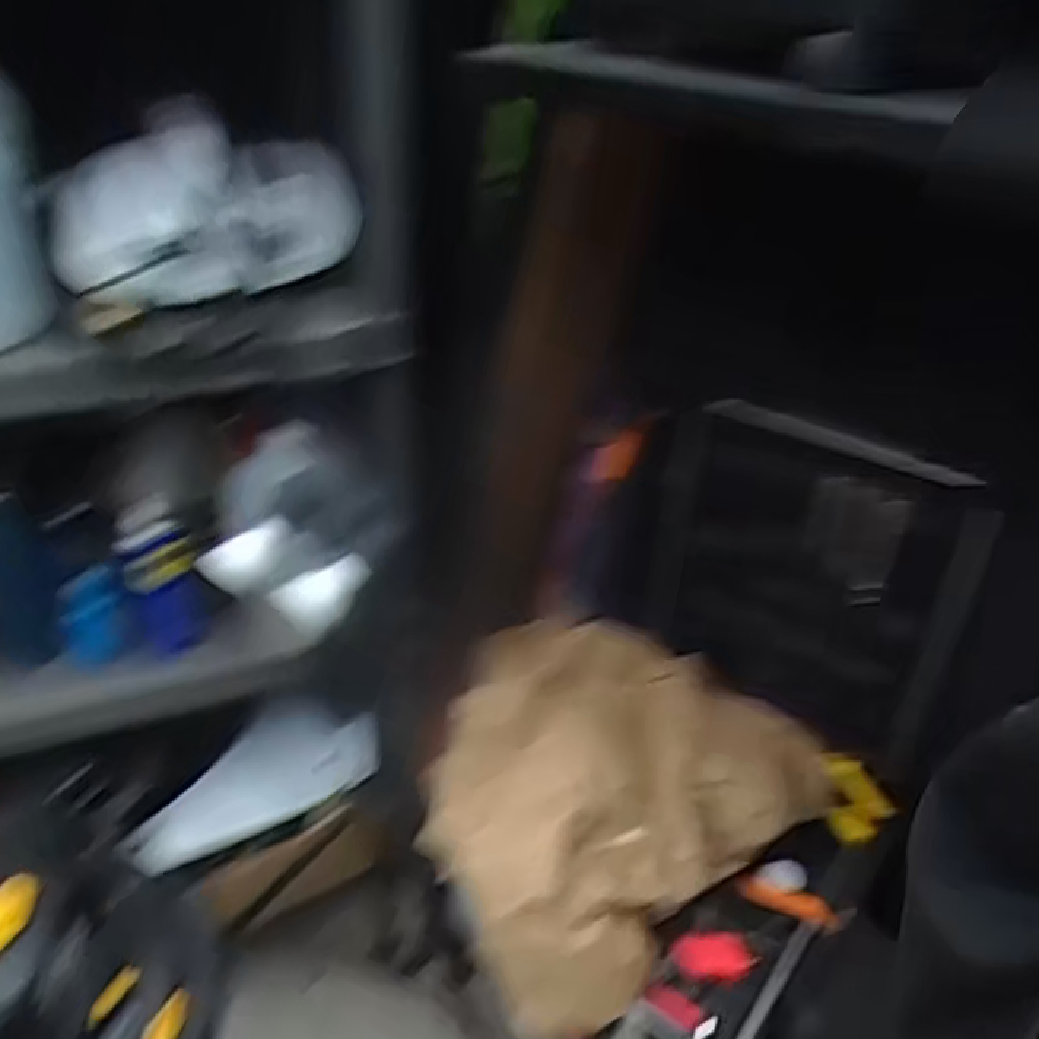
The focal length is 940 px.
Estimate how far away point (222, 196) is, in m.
0.938
